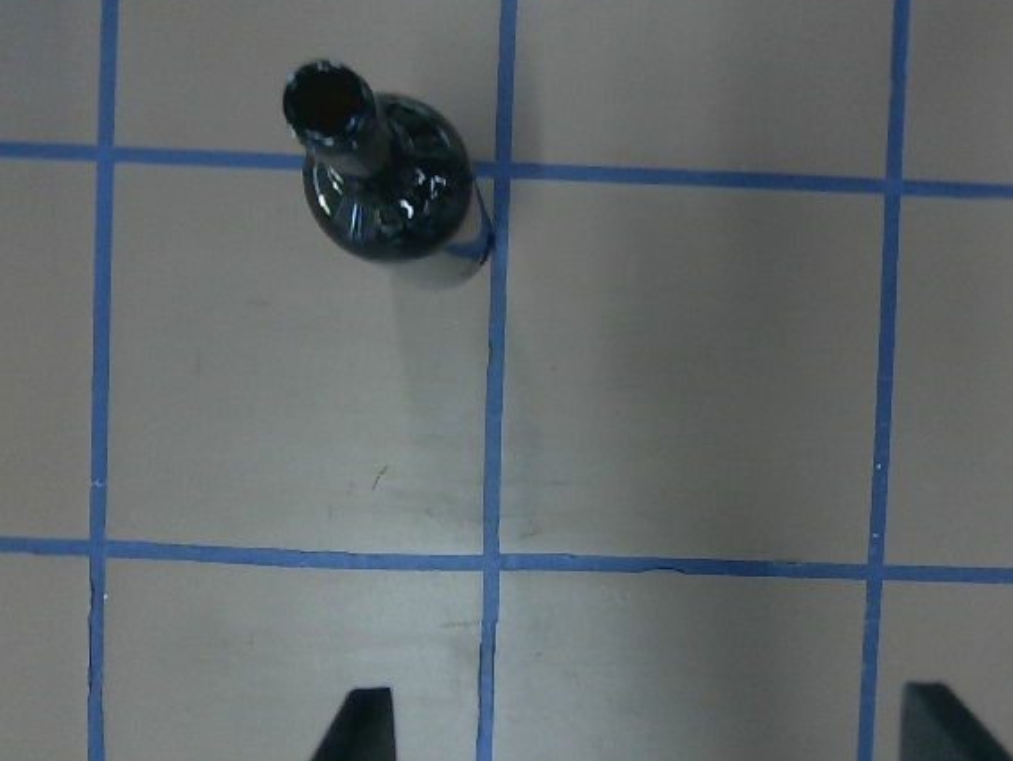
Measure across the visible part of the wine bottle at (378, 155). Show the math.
Physical size: about 6.7 cm
Opposite edges: (303, 178), (458, 132)
Size in pixels = sqrt((458 - 303)^2 + (178 - 132)^2) = 162 px
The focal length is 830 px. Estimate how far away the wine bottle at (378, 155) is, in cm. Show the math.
Depth = focal length * physical size / size in pixels = 830 * 6.7 / 162 = 34.3 cm
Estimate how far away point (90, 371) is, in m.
0.505
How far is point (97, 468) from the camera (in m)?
0.508
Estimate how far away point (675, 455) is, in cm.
51.6
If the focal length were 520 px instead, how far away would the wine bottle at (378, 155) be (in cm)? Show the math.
Depth = focal length * physical size / size in pixels = 520 * 6.7 / 162 = 21.5 cm
